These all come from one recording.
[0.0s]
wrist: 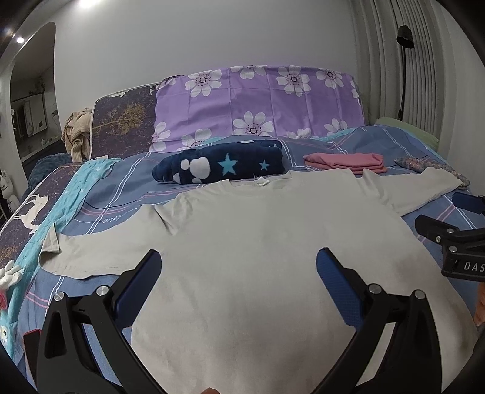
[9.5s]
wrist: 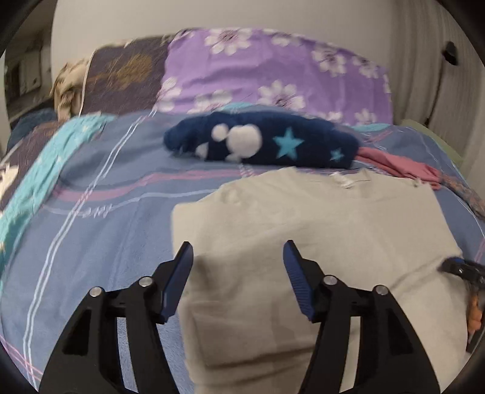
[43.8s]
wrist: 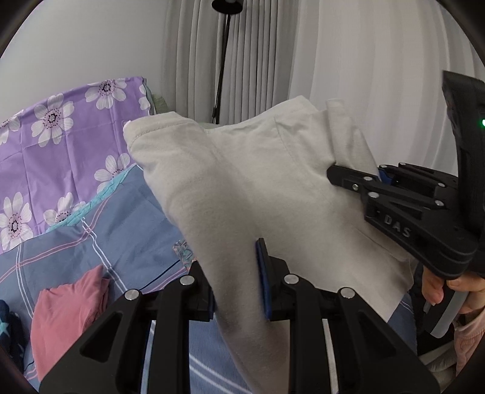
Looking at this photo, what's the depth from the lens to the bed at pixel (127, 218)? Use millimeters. roughly 429 millimeters
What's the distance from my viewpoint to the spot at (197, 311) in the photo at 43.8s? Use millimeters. roughly 63 millimeters
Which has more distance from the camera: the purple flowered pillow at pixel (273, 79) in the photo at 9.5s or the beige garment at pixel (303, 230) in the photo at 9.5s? the purple flowered pillow
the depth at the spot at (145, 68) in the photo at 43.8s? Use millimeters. roughly 863 millimeters
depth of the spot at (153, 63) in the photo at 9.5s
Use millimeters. roughly 689 millimeters
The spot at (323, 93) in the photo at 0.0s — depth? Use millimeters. roughly 1040 millimeters
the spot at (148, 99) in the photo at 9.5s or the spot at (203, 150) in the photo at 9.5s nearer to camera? the spot at (203, 150) in the photo at 9.5s
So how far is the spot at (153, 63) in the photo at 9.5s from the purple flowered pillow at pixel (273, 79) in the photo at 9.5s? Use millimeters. roughly 613 millimeters
